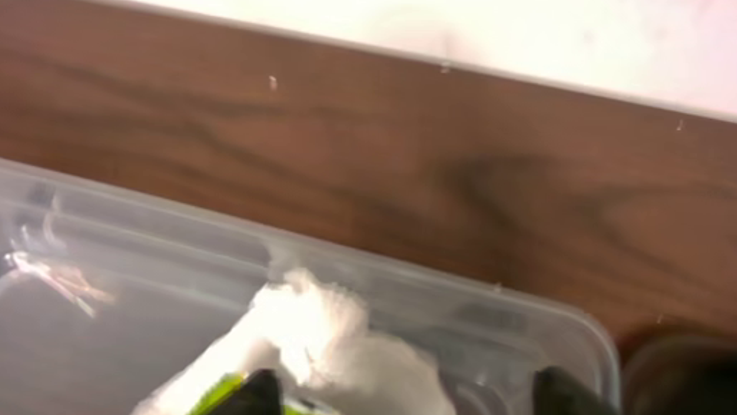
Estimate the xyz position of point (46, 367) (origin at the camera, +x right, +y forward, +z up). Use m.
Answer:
(-0.171, 0.257, -0.086)

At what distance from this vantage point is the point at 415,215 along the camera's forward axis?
294mm

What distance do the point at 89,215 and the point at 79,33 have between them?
0.182 m

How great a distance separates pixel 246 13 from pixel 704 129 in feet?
1.170

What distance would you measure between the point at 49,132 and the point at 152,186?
96 mm

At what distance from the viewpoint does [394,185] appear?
306mm

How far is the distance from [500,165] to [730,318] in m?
0.163

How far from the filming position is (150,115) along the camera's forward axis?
35.0 centimetres

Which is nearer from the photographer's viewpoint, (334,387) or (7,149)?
(334,387)

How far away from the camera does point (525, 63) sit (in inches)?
13.19

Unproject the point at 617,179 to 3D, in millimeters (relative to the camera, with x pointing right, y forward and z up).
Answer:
(167, 300, 19)

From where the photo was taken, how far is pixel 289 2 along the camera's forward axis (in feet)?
1.173

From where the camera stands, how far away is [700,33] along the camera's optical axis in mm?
273

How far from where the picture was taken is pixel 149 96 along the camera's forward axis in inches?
14.17

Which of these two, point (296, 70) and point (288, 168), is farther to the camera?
point (296, 70)

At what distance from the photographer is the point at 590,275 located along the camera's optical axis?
0.872 feet

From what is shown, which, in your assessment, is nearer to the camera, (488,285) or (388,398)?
(388,398)

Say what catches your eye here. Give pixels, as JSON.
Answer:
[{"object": "clear tub", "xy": [116, 256]}]
